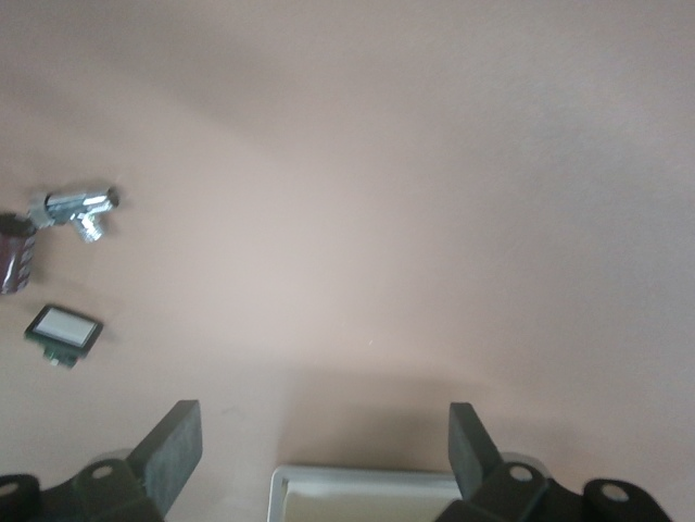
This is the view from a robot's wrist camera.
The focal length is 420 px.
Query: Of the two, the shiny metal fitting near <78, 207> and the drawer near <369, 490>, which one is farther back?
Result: The drawer
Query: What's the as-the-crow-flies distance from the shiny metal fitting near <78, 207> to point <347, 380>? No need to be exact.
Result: 286 mm
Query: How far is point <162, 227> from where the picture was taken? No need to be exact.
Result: 330 mm
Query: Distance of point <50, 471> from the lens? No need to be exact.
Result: 521 mm
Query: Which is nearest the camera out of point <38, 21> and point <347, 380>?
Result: Point <38, 21>
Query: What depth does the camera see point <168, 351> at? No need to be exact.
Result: 407 mm
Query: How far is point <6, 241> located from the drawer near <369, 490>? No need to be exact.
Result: 456 mm
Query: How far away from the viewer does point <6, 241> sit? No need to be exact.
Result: 309 mm
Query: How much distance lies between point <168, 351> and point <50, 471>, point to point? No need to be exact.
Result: 286 mm
